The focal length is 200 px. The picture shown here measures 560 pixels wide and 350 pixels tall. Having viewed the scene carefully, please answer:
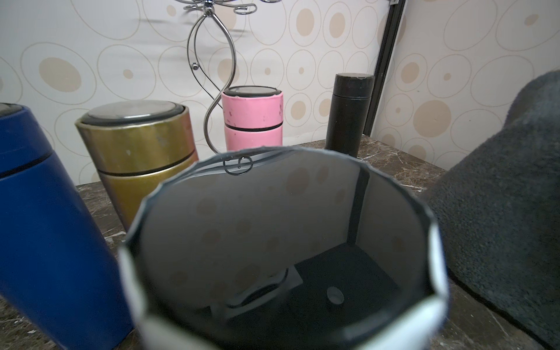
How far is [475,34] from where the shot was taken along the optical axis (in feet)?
1.58

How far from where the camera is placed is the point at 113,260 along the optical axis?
0.20m

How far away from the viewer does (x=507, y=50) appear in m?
0.44

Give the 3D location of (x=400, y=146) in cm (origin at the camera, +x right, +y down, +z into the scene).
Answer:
(44.7, -9.6, 70.9)

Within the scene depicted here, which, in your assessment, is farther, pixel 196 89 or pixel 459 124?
pixel 459 124

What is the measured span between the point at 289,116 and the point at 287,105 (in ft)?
0.11

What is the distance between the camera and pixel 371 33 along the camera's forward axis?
0.64m

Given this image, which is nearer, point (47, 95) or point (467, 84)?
point (47, 95)

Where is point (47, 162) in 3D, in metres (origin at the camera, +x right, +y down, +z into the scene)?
(-0.157, -0.008, 0.133)

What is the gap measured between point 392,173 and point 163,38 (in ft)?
2.04

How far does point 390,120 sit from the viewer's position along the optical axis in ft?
2.39

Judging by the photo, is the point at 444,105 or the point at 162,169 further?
the point at 444,105

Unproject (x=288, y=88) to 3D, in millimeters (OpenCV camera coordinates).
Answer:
(32, -251, 605)

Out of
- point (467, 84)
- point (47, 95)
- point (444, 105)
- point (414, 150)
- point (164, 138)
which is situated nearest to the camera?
point (164, 138)

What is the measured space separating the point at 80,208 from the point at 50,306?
0.238 feet

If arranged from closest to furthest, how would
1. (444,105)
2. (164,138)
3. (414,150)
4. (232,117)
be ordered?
(164,138) → (232,117) → (444,105) → (414,150)

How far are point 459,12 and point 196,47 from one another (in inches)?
26.32

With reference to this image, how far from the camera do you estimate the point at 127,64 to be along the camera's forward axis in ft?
1.38

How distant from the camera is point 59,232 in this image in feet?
0.46

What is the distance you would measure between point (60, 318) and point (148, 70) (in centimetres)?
45.1

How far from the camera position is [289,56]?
56.4 cm

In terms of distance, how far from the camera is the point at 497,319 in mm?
231

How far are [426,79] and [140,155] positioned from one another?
76.8cm
